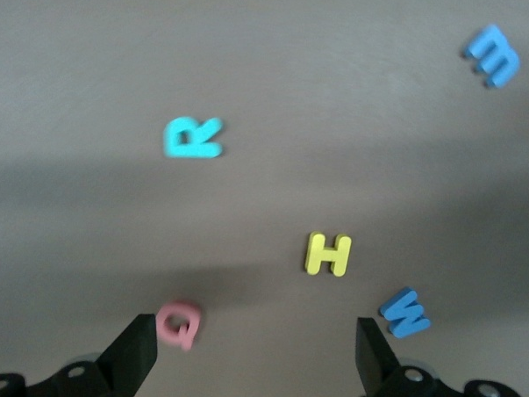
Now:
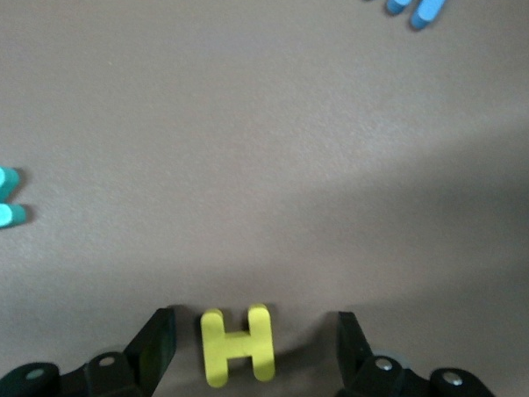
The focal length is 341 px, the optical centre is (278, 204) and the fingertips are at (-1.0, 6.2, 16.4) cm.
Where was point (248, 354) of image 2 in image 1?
[333, 260]
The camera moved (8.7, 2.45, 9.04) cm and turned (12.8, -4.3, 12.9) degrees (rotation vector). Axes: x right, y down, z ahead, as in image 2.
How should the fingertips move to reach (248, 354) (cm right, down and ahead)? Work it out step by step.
Match in image 1: (333, 260)
Lens distortion: small
With the camera's turn undone = (333, 260) rotated by (-12.8, 4.3, -12.9) degrees = (385, 325)
Shift in x = 385 - 248 = 137 px
Pixels from centre = 385 - 278 = 107 px
Depth = (focal length * move right - pixels from centre * move ahead) / shift = (341 * 8.7 - 107 * 9.04) / 137 = (2966.7 - 967.28) / 137 = 1999.42 / 137 = 14.6 cm
Right of the camera = (x - centre x) * depth / focal length = (248 - 278) * 14.6 / 341 = -1.3 cm
Down from the camera = (y - centre y) * depth / focal length = (354 - 204) * 14.6 / 341 = 6.4 cm
From the fingertips = (right, down, depth) - fingertips = (-1.3, 6.4, 14.6) - (-1.0, 6.2, 16.4) = (-0.3, 0.2, -1.8) cm
Between the fingers? yes
